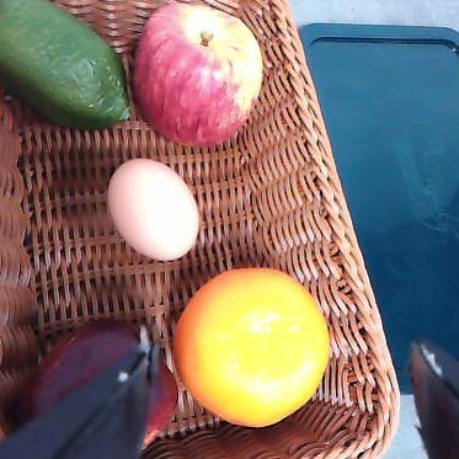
Query: Between the egg and the orange at x=252, y=345, which one has the shorter length in reality?
Result: egg
Query: Considering the location of the wicker basket at x=31, y=256, what displacement along the camera's left/right, up/down and forward/back would the apple at x=197, y=59 need to reach it? Give it in cm. Positive means right and down and forward.
Result: (-8.9, 10.1, 0.9)
Query: Taking the egg as the fixed target, in which direction, right or left, must the orange at x=252, y=345 travel within the frame?
Result: left
Query: Horizontally in the photo, is the path from the avocado to the apple to the right or to the left?
Result: right
Query: Is the apple too wide to fit between gripper fingers opened all the way to 4 centimeters?
Result: yes
